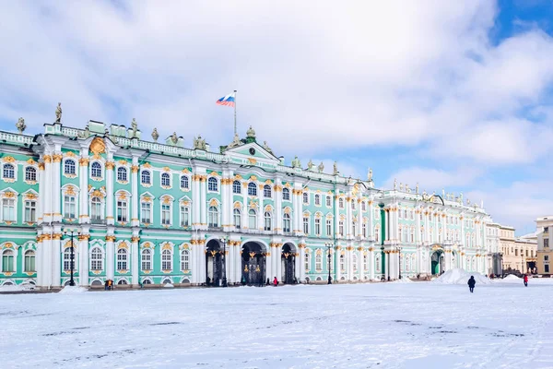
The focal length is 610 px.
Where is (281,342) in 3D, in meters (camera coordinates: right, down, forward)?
(0.16, 5.00, 19.22)

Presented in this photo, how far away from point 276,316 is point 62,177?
38.3 metres

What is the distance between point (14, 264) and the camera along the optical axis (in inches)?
2265

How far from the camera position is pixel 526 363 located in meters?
14.9

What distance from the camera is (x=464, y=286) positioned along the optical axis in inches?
2749

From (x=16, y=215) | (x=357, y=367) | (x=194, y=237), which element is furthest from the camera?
(x=194, y=237)

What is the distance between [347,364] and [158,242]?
53.6 meters

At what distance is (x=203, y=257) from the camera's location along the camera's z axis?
6962 cm

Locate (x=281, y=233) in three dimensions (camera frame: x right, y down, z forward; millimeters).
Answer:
(649, 6309, 77812)

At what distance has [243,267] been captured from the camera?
76.2 m

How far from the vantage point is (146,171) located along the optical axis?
66312 millimetres

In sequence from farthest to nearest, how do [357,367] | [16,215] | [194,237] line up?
1. [194,237]
2. [16,215]
3. [357,367]

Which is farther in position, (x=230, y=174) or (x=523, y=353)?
(x=230, y=174)

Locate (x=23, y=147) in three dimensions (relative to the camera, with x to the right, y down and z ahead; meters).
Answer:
(-24.58, -3.63, 59.09)

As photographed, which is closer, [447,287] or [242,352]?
[242,352]

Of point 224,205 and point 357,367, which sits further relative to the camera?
point 224,205

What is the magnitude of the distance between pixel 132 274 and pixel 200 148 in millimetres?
16791

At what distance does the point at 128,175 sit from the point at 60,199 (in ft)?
26.9

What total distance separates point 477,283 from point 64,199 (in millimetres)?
51364

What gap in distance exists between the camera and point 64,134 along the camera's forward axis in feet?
195

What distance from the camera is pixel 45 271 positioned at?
5706 cm

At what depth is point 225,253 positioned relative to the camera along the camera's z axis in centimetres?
7162

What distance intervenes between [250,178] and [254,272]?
1206cm
